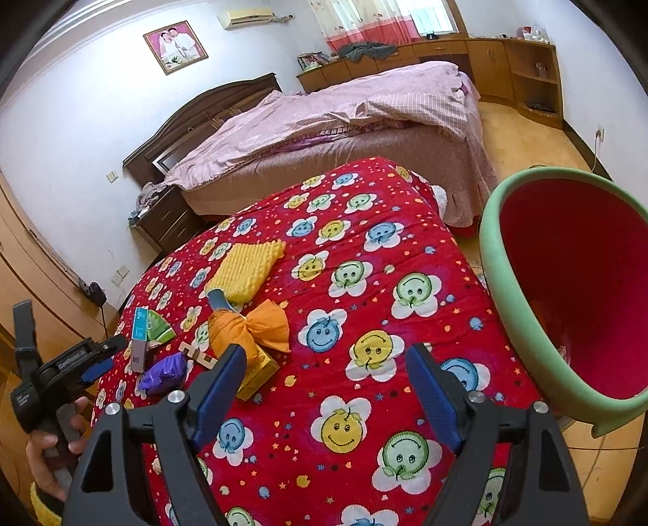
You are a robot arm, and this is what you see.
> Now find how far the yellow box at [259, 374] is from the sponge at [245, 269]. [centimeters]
12.5
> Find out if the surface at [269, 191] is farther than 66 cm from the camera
Yep.
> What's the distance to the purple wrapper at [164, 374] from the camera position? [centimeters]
19.6
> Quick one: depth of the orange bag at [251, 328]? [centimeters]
17.7
